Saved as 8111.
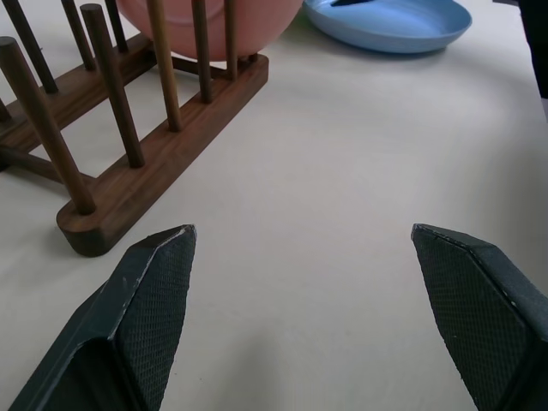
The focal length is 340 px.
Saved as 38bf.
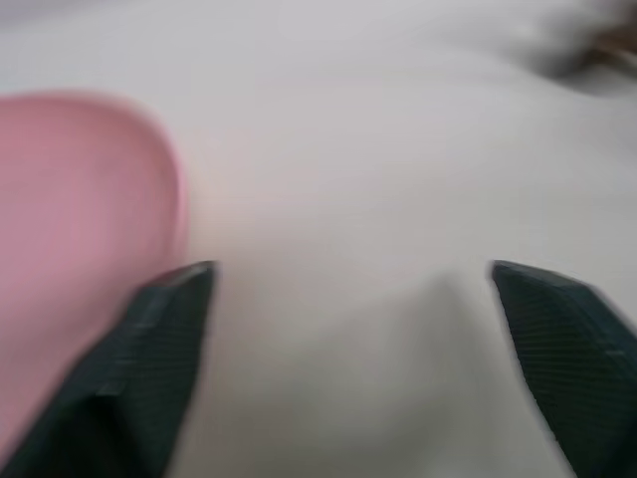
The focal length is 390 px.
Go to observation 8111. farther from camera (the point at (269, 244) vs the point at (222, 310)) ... the point at (269, 244)
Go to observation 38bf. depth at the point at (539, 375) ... 78 millimetres
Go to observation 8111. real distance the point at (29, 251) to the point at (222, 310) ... 102 millimetres
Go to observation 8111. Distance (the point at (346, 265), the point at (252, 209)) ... 60 millimetres
